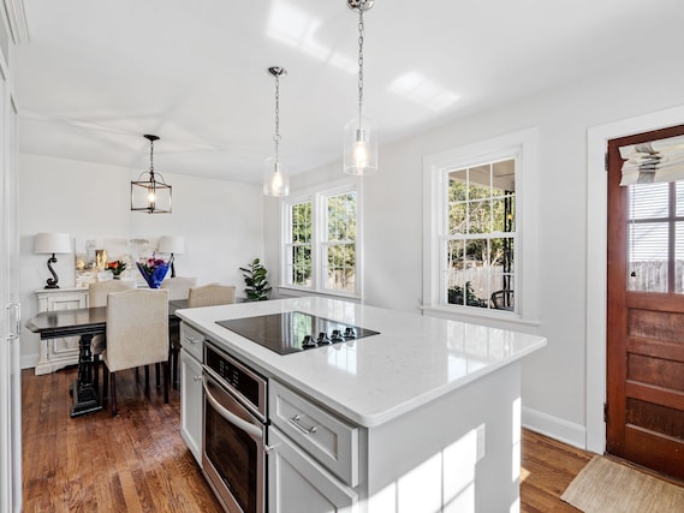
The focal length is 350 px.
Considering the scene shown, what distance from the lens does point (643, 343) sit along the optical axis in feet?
7.00

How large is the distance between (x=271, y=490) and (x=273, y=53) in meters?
2.18

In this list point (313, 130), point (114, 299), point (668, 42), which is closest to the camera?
point (668, 42)

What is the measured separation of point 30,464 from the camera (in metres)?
2.20

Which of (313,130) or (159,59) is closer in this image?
(159,59)

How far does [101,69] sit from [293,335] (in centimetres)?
210

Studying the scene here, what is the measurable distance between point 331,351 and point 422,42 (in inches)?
67.4

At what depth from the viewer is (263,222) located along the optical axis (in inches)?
237

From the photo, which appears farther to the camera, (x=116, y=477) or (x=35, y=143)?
(x=35, y=143)

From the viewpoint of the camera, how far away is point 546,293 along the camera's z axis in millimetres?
2535

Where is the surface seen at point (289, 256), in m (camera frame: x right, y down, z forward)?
(-0.83, 0.00, 5.55)

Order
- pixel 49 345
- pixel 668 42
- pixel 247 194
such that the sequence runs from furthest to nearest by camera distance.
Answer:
1. pixel 247 194
2. pixel 49 345
3. pixel 668 42

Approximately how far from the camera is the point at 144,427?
2681 millimetres

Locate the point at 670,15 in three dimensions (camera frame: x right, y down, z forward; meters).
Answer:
(1.59, -1.17, 1.69)

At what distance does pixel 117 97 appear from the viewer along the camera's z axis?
2659 mm

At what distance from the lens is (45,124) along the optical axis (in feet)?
10.5

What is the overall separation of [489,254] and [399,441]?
231 centimetres

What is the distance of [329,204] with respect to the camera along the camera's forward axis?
4.76m

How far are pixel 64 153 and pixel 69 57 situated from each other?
8.26 feet

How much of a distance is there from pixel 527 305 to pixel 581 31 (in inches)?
68.5

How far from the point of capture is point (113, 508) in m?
1.82

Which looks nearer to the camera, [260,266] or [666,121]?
[666,121]

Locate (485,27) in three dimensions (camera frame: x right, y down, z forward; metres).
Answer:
(0.74, -1.18, 1.81)
